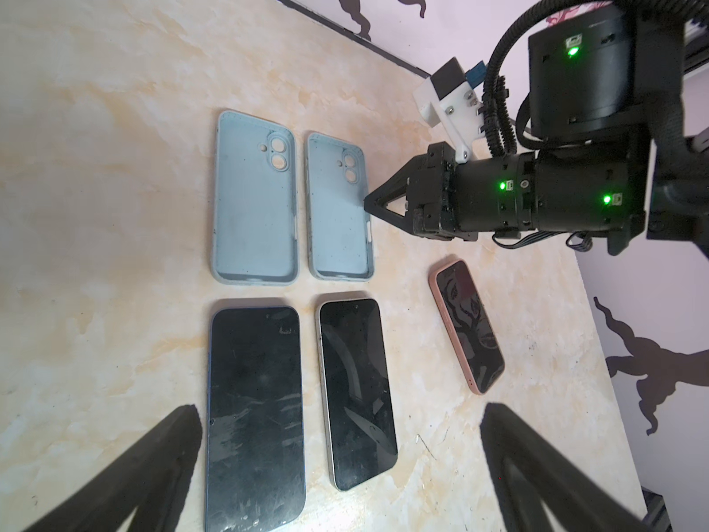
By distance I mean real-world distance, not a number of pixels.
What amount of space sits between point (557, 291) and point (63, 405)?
0.672 m

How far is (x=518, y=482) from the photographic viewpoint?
89mm

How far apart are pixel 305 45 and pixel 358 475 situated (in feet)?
1.397

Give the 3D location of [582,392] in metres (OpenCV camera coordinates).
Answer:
(0.383, 0.199, 0.532)

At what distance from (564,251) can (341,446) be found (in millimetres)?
602

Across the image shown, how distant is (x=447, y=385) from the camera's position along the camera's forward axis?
356 mm

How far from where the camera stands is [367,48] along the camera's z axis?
16.18 inches

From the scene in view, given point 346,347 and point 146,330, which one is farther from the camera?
point 346,347

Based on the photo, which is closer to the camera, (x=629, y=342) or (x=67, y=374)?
(x=67, y=374)

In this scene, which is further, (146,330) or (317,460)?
(317,460)

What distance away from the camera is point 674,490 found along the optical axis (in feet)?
1.977

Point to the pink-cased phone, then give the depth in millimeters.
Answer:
[466, 327], 383 millimeters

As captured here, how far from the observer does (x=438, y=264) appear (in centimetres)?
39.7

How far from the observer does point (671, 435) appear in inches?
23.72

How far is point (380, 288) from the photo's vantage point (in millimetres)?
330

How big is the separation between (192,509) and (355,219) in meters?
0.260

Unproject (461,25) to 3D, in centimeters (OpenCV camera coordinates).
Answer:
(16.9, -35.6, 46.4)

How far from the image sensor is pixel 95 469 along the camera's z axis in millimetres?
174
